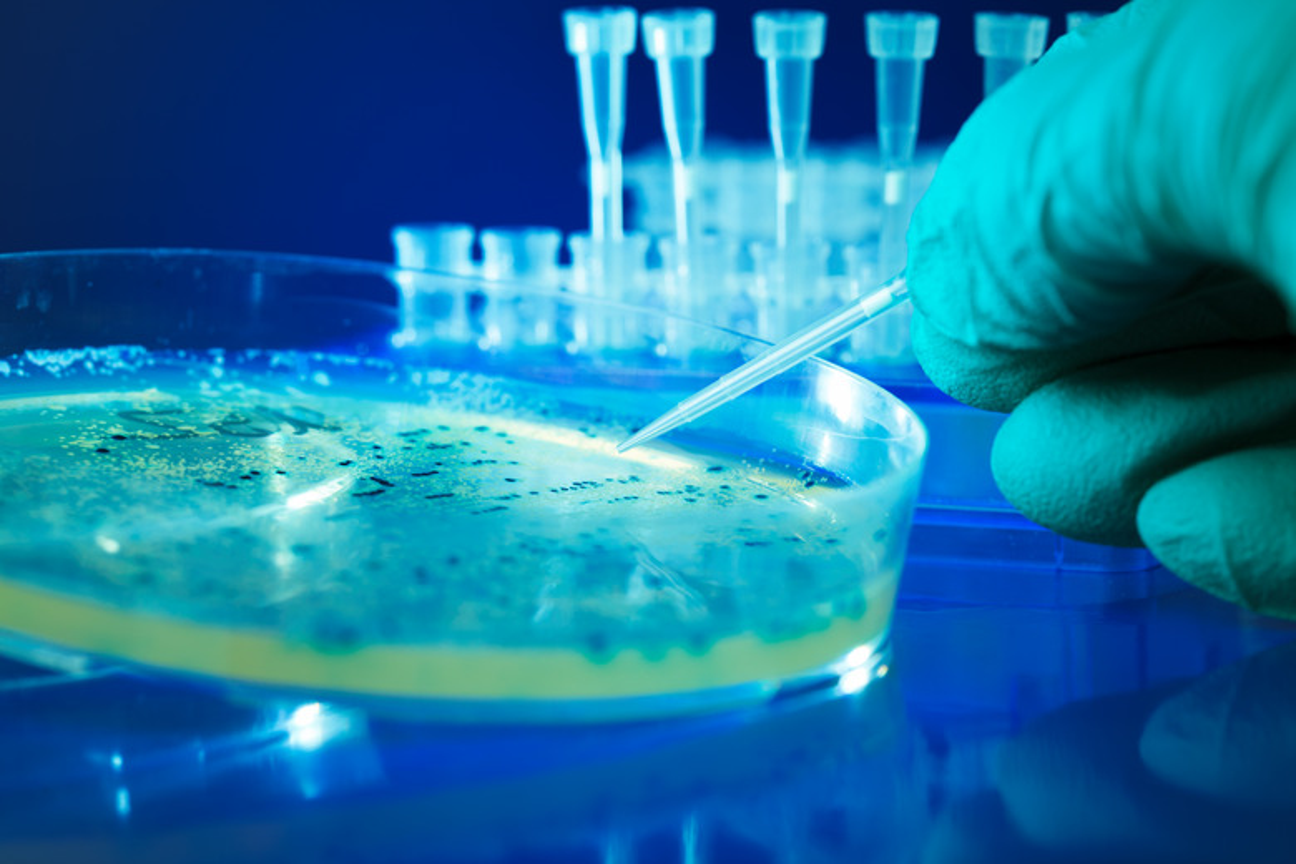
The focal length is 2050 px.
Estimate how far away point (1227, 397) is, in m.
0.171
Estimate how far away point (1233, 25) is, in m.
0.148
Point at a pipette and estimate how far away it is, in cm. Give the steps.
Pixel: (776, 361)
Edges: (617, 451), (906, 284)
Size in the image = √((906 - 617)² + (451 - 284)²) = 334 px
True size ≈ 3.2 cm
Depth = focal length × true size / size in the image = 2050 × 3.2 / 334 = 19.6 cm
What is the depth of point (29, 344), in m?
0.228
